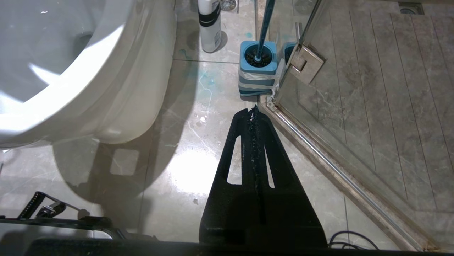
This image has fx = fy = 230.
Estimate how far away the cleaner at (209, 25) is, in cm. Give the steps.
True size ≈ 7.1 cm
Edge pixels: (199, 26), (220, 25)
Apparent size = √((220 − 199)² + (26 − 25)²) = 21 px
Depth = focal length × true size / apparent size = 230 × 7.1 / 21 = 77.8 cm
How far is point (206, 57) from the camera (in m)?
0.836
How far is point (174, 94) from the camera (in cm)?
78.3
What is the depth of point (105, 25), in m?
0.379
